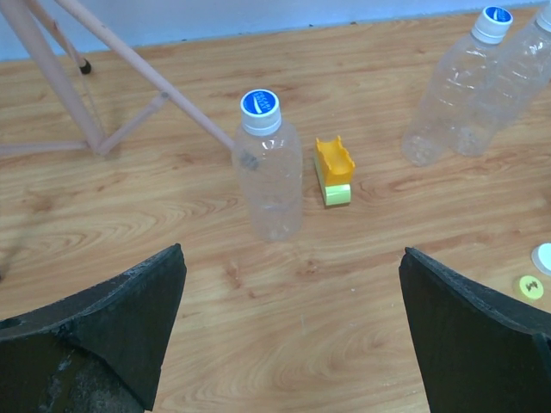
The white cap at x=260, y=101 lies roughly 17 cm from the fingertips.
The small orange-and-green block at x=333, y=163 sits 46 cm from the camera.
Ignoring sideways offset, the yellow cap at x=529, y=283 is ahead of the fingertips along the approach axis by 13 cm.
